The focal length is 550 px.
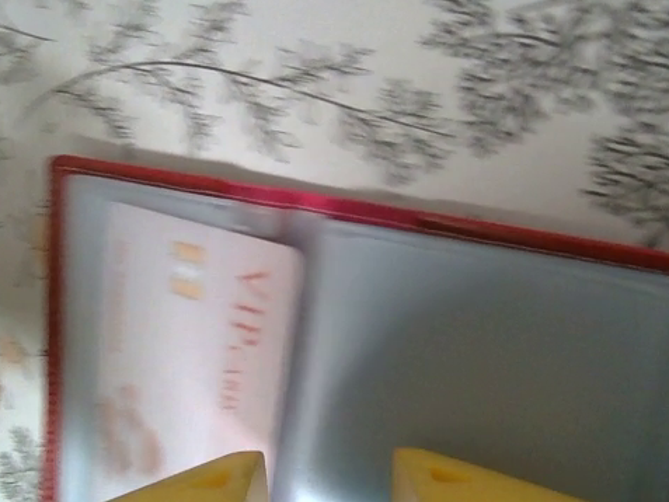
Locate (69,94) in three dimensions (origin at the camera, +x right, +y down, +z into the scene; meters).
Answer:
(-0.071, -0.042, 0.145)

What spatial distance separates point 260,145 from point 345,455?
0.065 metres

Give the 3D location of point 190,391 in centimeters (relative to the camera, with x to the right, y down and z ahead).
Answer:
(-3.4, 3.3, 12.7)

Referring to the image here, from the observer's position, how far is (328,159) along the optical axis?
107mm

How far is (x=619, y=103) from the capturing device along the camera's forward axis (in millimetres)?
81

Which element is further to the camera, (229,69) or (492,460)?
(229,69)

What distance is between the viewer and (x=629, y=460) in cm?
8.2

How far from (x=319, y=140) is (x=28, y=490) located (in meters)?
0.153

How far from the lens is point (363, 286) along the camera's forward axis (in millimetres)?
102

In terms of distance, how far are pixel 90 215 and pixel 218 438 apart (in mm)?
68

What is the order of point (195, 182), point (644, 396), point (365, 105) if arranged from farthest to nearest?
point (195, 182)
point (365, 105)
point (644, 396)

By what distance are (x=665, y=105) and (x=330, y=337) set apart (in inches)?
2.61

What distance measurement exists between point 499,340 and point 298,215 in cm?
4.5

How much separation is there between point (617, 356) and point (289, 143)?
0.230 feet

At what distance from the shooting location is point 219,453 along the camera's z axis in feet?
0.403

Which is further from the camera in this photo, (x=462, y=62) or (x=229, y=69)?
(x=229, y=69)

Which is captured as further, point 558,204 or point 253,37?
point 253,37

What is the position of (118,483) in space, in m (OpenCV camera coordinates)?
(-0.059, 0.063, 0.145)

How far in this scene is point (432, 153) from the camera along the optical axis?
96mm

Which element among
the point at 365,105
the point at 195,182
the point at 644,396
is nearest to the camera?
the point at 644,396

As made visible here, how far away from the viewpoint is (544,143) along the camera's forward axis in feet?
0.285

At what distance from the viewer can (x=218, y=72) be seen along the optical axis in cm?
11.8

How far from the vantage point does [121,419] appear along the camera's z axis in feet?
0.466
